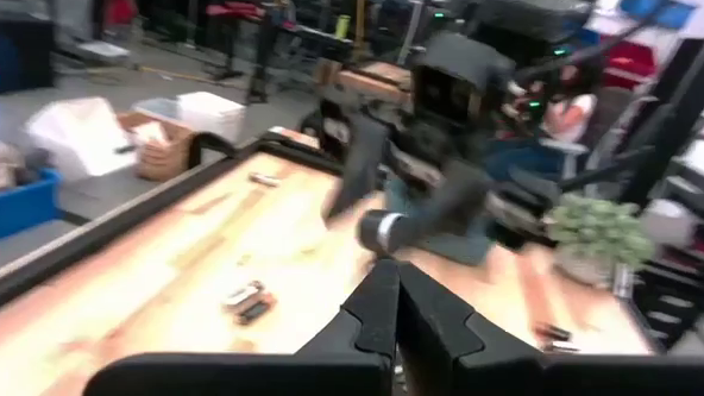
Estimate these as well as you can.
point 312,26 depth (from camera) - 426 centimetres.
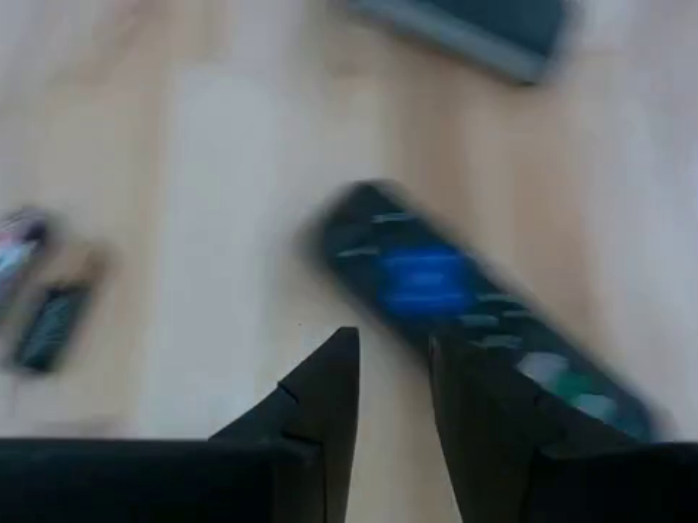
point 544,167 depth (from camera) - 20 centimetres.
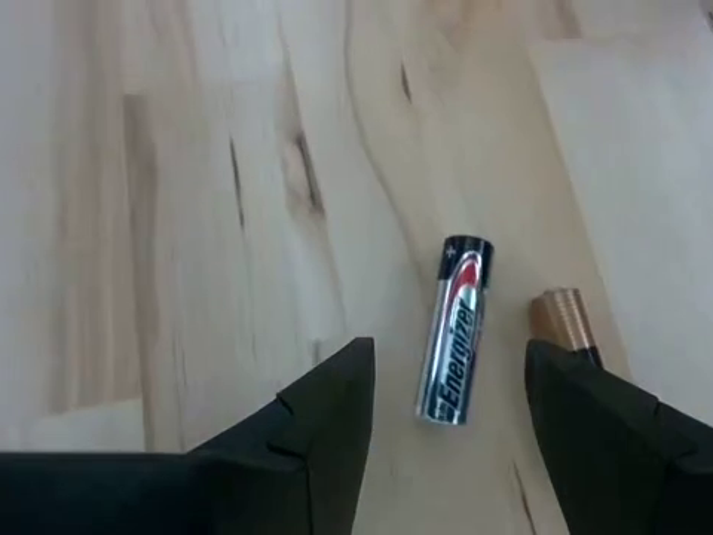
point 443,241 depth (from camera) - 14 centimetres.
